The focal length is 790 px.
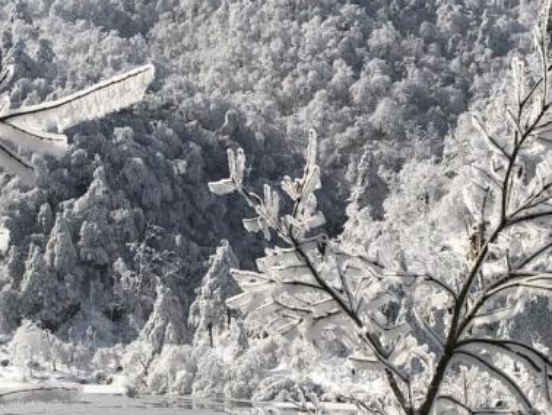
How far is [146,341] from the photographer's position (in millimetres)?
53036

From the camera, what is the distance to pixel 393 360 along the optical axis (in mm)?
2636

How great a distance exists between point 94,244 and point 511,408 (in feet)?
243

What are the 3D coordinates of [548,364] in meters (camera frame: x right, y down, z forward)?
(0.79, 0.46, 2.44)

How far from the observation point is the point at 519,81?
2811mm

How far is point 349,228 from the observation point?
67.8 meters

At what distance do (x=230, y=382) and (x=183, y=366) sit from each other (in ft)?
16.6

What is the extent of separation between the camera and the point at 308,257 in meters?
2.80

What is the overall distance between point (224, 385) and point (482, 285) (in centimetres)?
4099

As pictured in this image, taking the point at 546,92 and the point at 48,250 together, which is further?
the point at 48,250

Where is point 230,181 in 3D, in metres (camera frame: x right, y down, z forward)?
(-0.17, -0.09, 2.91)

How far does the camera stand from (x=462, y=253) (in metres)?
2.89

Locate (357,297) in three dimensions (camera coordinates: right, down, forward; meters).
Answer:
(0.27, 0.31, 2.77)

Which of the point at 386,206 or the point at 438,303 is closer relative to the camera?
the point at 438,303

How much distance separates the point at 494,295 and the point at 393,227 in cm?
6333

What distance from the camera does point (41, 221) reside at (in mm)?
75716

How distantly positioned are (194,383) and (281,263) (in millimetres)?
42707

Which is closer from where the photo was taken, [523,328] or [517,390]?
[517,390]

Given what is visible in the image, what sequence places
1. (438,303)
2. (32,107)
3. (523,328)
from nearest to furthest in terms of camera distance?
(32,107)
(438,303)
(523,328)

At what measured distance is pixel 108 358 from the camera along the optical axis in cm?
5890

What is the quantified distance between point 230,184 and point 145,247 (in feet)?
242

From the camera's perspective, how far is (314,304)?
2.78m

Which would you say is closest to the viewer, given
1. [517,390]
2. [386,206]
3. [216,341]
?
[517,390]
